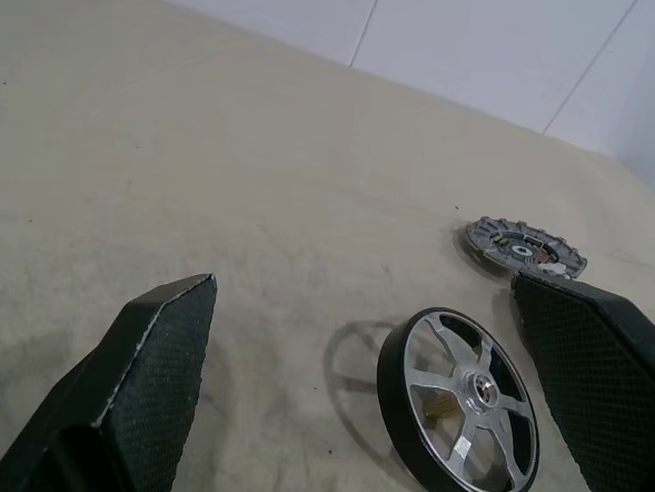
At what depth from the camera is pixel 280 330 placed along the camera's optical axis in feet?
0.73

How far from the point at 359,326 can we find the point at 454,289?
9.9 cm

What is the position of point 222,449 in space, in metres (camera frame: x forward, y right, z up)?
(0.165, -0.039, -0.077)

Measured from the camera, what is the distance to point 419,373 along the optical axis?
186 millimetres

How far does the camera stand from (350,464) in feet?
0.59

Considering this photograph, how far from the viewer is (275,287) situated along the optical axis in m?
0.24

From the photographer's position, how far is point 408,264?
0.31 m

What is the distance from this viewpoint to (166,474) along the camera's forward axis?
7.3 centimetres

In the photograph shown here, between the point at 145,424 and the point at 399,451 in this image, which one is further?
the point at 399,451

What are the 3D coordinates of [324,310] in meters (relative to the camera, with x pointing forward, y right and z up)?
(0.245, -0.001, -0.036)

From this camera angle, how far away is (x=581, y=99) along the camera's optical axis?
0.83 m

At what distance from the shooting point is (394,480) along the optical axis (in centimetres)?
18.1

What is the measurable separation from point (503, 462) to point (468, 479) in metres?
0.02

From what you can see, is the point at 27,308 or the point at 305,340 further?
the point at 305,340

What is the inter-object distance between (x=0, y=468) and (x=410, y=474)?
0.555ft

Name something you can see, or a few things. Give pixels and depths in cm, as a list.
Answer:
- rotor (516,245): 36.0 cm
- spoked wheel (462,401): 18.3 cm

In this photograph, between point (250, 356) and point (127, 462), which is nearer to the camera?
point (127, 462)
